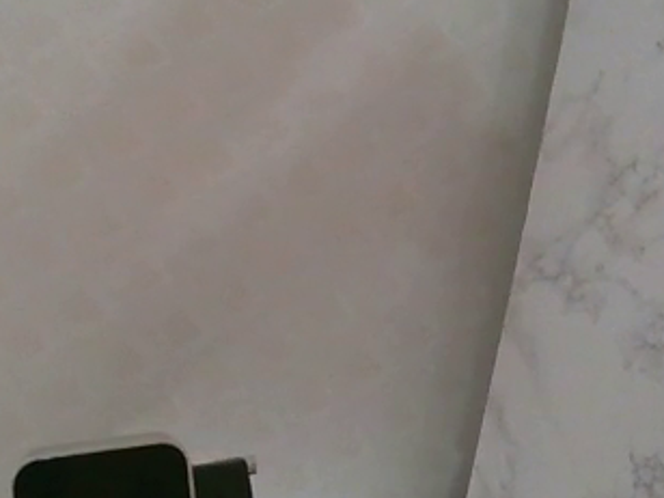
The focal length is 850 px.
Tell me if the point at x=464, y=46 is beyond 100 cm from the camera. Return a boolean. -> false
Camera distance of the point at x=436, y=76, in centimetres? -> The point at x=436, y=76 sits about 69 cm away.
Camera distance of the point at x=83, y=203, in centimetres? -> Maybe 64 cm.
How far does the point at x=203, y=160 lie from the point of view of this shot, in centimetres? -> Estimated at 66 cm.
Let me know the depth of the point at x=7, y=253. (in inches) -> About 25 in from the camera.
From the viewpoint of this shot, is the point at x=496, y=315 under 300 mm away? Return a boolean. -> false
